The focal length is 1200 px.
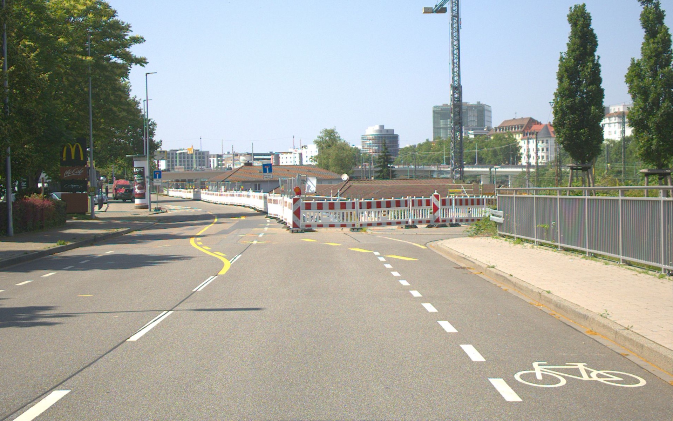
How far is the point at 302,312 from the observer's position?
14852 mm

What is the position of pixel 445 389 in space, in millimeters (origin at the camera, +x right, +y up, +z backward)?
(848, -1383, -9149)

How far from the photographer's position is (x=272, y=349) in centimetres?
1154

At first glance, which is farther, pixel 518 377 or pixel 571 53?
pixel 571 53

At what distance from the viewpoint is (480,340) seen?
12.1 m

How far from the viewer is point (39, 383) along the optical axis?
958cm

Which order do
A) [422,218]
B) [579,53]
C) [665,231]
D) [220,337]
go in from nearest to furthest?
[220,337] < [665,231] < [579,53] < [422,218]

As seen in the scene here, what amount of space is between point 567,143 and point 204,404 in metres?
24.6

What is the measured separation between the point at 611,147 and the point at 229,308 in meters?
19.1

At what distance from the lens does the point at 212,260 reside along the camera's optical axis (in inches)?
1000

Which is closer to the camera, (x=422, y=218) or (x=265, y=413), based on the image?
(x=265, y=413)

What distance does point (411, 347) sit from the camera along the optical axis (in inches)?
461

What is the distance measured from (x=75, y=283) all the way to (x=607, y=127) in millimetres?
16744

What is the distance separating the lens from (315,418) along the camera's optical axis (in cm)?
810

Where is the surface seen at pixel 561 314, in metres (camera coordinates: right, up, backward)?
(2.79, -1.31, -14.75)

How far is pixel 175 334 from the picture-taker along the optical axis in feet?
41.8

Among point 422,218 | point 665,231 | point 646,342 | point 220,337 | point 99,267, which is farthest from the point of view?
point 422,218

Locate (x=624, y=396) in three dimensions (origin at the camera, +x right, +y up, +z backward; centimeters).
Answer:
(215, -140, -889)

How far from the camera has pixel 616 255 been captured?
2104 centimetres

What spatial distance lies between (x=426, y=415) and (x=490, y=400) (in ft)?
2.79

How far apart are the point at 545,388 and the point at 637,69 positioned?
56.5 feet

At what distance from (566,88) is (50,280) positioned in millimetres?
15987

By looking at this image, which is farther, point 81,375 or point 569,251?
point 569,251
